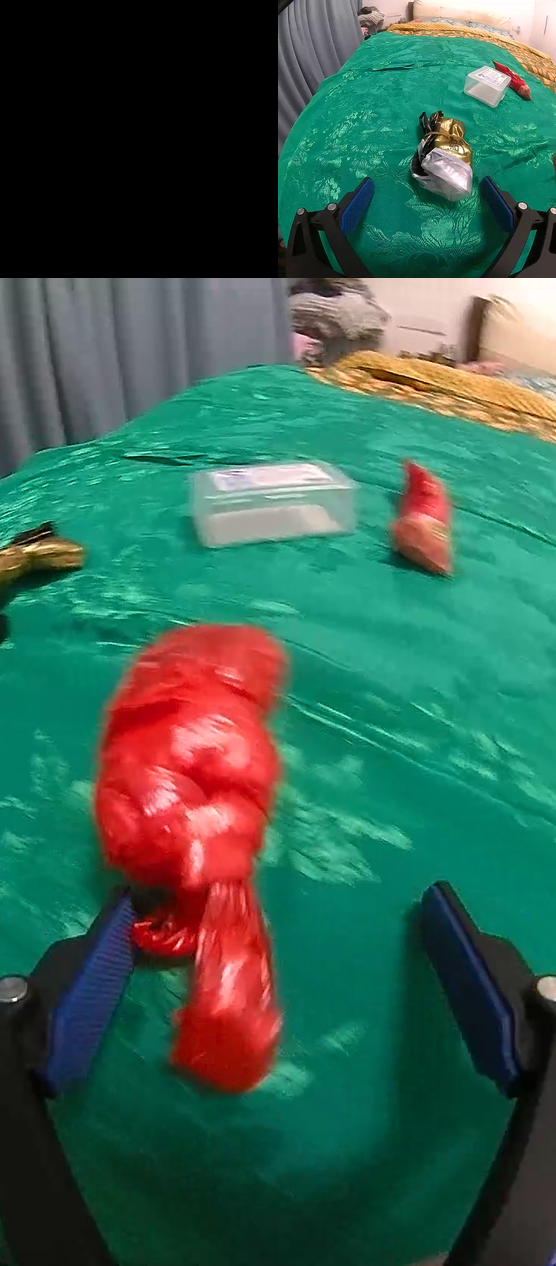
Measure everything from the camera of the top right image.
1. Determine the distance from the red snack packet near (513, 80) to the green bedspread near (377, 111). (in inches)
I get 11 in.
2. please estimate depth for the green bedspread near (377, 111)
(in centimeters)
The green bedspread near (377, 111) sits about 17 cm away.
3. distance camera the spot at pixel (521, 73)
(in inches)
Estimated at 11 in.
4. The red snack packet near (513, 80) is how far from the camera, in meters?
It's 0.20 m away.
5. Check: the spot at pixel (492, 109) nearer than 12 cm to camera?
no
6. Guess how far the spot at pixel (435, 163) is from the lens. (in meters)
I'd say 0.09 m.
